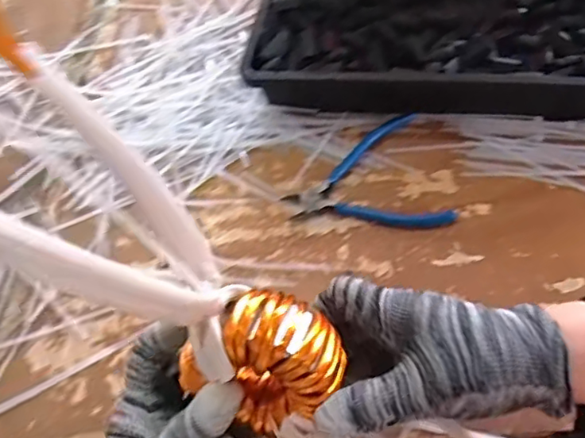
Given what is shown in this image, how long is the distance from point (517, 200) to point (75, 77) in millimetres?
484

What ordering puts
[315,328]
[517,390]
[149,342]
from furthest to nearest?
[149,342] → [315,328] → [517,390]

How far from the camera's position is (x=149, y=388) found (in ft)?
1.066

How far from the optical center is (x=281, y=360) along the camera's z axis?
0.902ft

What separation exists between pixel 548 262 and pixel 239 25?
0.429 meters

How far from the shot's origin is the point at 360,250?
48.2 centimetres

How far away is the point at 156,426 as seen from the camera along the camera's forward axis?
31.4cm

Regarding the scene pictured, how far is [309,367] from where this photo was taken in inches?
11.03

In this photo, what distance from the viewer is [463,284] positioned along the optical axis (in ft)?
1.464

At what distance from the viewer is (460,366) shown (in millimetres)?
260

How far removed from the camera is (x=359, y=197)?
0.509 metres

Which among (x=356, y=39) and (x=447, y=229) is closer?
(x=447, y=229)

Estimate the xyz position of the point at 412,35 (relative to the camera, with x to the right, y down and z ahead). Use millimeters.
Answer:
(122, -187, 546)

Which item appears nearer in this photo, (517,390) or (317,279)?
(517,390)

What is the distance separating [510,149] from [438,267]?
0.459ft

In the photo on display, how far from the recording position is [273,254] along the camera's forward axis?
50.0 centimetres

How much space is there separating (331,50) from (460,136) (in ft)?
0.490

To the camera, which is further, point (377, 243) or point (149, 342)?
point (377, 243)

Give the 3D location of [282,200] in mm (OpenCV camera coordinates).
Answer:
(-6, -17, 521)

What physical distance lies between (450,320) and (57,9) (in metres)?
0.649

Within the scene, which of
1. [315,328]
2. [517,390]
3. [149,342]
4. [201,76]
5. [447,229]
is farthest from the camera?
[201,76]

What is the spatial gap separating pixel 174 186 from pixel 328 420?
32.8cm

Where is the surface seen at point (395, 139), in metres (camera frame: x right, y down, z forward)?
(0.100, -0.077, 0.530)
